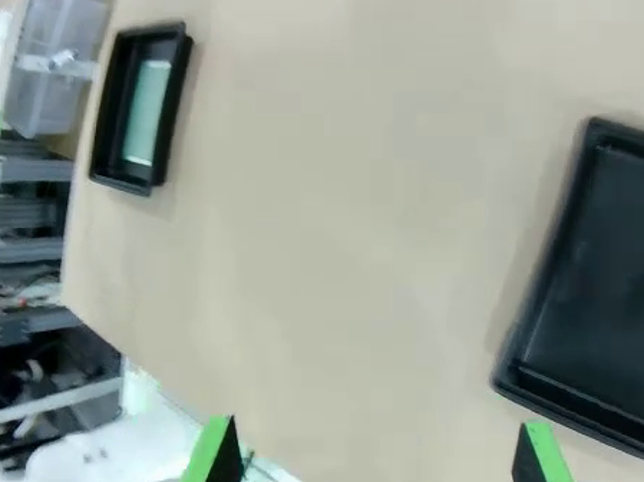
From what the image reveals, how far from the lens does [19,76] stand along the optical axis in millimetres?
1512

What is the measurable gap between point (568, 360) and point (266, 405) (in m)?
0.28

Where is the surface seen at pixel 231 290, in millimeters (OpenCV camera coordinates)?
(-89, 47, 495)

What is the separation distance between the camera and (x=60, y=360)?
8.062 ft

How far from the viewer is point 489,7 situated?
1.126 ft

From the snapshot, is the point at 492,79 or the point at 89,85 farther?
the point at 89,85

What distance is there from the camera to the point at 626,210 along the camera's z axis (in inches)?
11.59

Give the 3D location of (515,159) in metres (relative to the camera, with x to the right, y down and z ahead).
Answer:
(0.134, -0.059, 0.338)

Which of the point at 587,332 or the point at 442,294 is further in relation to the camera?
the point at 442,294

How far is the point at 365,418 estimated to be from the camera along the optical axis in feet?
1.35

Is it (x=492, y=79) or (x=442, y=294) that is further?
(x=442, y=294)

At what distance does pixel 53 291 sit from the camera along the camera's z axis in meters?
2.06

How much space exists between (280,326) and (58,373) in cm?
250.7

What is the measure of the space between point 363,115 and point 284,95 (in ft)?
0.28

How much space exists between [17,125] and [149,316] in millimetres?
1377

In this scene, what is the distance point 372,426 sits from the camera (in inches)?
16.08

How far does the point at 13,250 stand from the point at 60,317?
324mm

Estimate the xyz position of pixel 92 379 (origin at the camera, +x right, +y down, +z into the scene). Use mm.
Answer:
(-1134, 648, 2276)

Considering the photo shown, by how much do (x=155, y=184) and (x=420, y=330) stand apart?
12.50 inches

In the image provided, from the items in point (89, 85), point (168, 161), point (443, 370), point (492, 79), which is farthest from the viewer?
point (89, 85)

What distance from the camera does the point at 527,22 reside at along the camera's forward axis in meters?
0.33

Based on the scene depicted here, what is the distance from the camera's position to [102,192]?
63.1 cm

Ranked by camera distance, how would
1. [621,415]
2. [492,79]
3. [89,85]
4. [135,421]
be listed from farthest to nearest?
[89,85]
[135,421]
[492,79]
[621,415]
